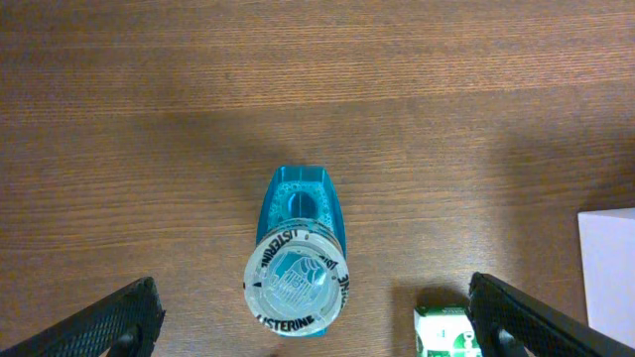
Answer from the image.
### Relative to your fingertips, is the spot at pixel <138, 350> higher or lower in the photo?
Lower

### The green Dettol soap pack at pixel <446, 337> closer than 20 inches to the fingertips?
Yep

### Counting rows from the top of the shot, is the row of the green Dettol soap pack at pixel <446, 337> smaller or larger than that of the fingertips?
Larger

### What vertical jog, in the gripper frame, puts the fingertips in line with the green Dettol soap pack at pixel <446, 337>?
Down by 5.5 inches

